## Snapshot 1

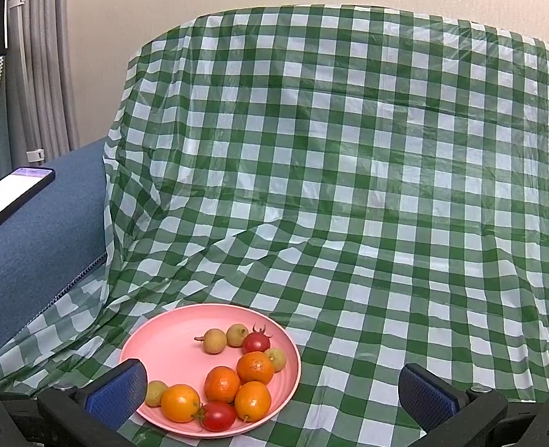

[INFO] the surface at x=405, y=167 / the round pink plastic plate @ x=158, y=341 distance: 52.4 centimeters
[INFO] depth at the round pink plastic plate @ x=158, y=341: 43.4 centimeters
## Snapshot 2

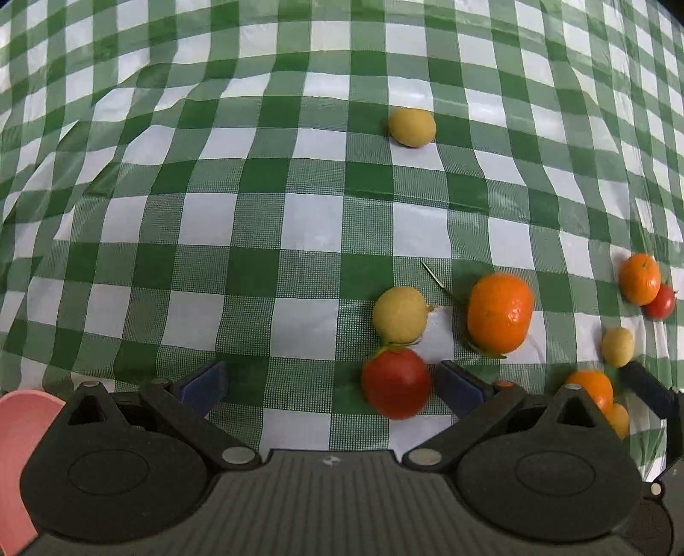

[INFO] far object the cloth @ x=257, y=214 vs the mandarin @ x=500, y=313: the cloth
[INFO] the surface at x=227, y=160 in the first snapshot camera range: 74.1 centimeters
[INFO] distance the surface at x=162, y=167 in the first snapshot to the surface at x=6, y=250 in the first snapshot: 36.5 centimeters
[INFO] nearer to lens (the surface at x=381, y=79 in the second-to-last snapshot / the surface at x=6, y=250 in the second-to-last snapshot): the surface at x=6, y=250 in the second-to-last snapshot
